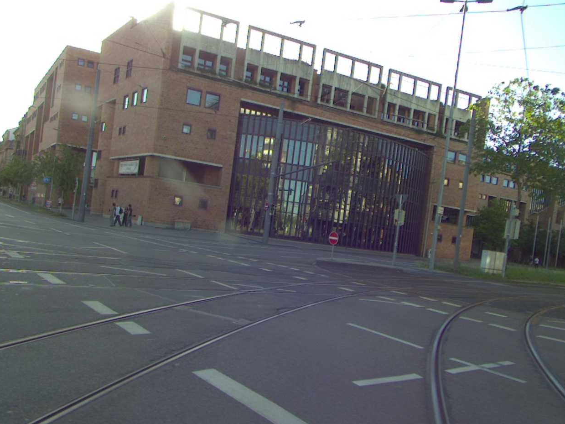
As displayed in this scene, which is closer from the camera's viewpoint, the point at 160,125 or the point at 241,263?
the point at 241,263

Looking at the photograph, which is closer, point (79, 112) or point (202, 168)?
point (202, 168)

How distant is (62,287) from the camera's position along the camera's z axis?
7.58 meters

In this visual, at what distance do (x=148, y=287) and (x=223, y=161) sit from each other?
119ft

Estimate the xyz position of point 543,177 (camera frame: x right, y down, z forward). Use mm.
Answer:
(19379, -2461, 33671)

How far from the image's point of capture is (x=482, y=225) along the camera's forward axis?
74.8 meters

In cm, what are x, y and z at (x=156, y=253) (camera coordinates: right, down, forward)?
(-458, 143, 1624)

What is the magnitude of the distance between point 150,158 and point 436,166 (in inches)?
1294

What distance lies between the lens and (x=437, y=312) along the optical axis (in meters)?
10.7

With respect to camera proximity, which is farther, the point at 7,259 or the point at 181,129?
the point at 181,129

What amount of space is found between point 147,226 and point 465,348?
38.0 m

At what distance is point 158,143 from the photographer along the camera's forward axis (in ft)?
138

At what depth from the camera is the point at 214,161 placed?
44087 mm

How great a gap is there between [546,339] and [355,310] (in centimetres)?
381

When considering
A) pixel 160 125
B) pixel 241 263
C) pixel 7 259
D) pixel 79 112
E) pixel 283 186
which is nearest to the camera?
pixel 7 259

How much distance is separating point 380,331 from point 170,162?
39.9 meters

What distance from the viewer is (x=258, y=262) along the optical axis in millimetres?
18556

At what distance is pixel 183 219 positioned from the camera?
4303 cm

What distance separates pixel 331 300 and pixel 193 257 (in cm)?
728

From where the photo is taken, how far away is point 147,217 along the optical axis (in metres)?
41.8

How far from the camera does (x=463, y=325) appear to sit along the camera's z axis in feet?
30.6

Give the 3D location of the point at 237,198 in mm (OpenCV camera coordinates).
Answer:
(-4475, -1234, 44983)

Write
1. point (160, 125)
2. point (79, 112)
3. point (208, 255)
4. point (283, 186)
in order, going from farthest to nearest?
point (79, 112) > point (283, 186) > point (160, 125) > point (208, 255)
